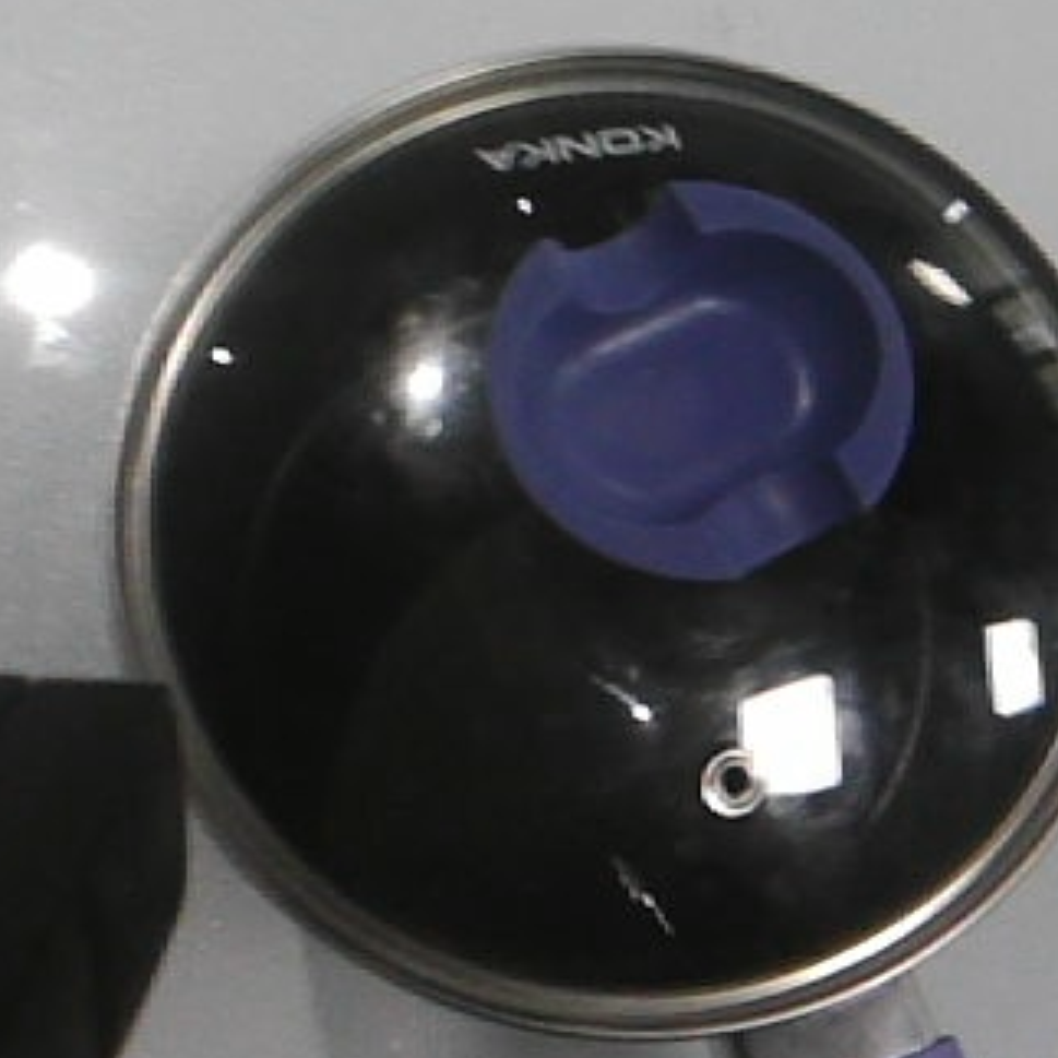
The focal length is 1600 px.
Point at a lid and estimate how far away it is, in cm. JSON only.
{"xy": [630, 519], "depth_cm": 21.6}
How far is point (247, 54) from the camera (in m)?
0.391
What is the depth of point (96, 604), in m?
0.339
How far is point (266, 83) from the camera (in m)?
0.389
